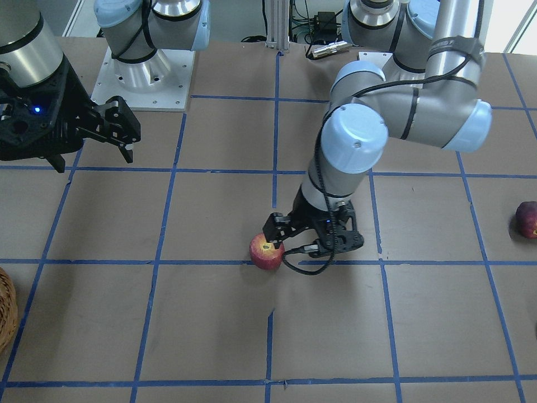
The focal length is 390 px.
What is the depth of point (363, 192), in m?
0.95
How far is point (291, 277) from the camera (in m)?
0.83
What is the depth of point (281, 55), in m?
1.17
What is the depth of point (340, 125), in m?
0.46
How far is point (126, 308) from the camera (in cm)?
79.5
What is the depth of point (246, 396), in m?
0.72
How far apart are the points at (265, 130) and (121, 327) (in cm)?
57.3
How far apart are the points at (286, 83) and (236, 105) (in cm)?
16.4
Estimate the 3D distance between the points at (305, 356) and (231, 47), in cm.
91.0
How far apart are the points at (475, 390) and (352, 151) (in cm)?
57.2
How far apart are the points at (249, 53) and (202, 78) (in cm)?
16.9
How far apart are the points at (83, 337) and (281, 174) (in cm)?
54.3
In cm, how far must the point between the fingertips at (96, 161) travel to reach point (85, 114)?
10.6
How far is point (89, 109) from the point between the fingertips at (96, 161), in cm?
11.3
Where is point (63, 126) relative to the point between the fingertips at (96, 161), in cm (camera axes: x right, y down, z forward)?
5.6, -1.6, -16.5
